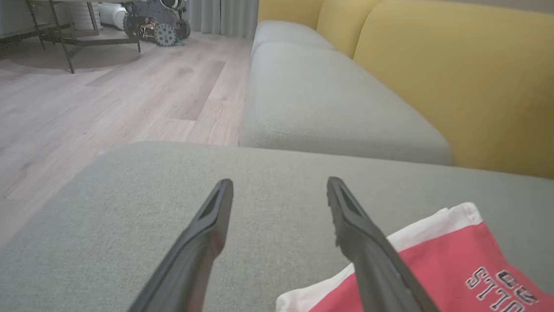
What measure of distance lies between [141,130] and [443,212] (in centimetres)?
119.3

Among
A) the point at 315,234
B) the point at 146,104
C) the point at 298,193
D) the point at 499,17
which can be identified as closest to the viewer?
the point at 315,234

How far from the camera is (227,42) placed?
2.92m

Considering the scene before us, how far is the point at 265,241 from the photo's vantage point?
0.26 m

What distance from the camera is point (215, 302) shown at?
0.20m

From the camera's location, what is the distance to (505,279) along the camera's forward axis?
0.21 m

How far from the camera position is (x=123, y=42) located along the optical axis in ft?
6.47

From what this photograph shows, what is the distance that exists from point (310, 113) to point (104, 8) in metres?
3.13

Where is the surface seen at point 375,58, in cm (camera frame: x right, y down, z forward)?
(50.8, -50.2, 123.9)

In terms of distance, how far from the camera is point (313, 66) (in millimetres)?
1021

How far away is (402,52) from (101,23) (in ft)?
10.52

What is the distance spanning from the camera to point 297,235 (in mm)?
269

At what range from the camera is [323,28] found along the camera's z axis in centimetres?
222.3

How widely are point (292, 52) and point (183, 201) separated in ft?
3.66

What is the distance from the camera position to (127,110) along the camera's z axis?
124.7 cm

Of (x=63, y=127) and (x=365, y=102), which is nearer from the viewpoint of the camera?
(x=365, y=102)

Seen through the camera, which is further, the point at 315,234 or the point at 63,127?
the point at 63,127

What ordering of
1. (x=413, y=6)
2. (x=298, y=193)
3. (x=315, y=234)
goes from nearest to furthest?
1. (x=315, y=234)
2. (x=298, y=193)
3. (x=413, y=6)

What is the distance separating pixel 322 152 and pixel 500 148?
47.6 cm

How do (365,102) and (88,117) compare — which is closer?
(365,102)

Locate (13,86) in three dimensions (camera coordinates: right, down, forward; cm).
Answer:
(-146.1, -38.6, 126.8)

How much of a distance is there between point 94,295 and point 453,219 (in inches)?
15.18

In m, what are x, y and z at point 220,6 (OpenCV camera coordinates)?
(-0.715, -1.900, 3.067)
